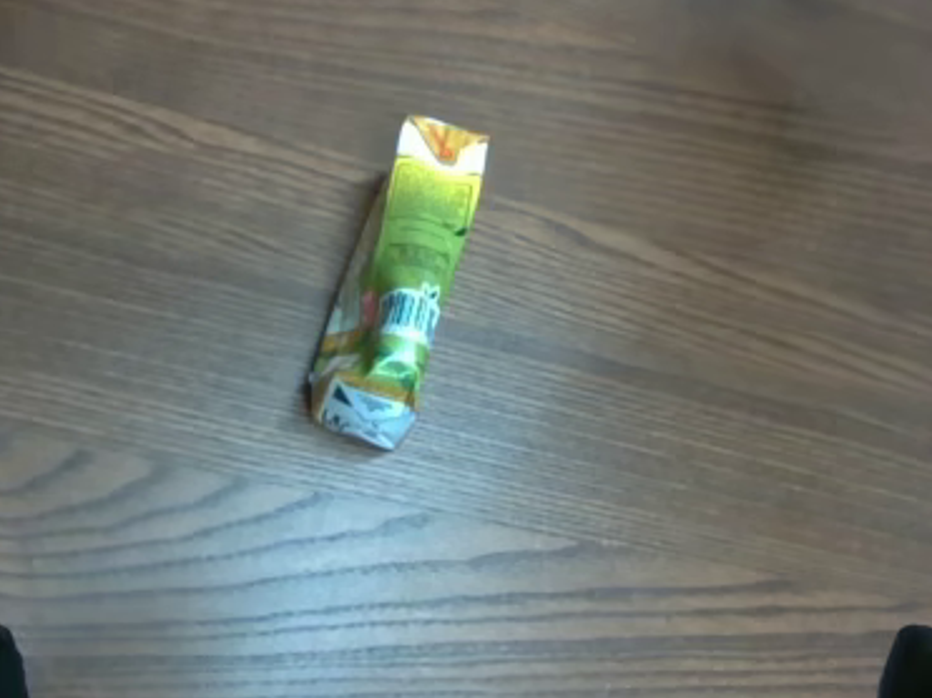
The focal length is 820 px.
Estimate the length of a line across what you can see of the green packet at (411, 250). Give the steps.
Actual size ≈ 13.7 cm
Edges: (350, 434), (452, 127)
Size in the image = √((452 - 350)² + (434 - 127)²) = 324 px
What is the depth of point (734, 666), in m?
0.370
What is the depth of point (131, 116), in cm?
36.5
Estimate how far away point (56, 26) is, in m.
0.369
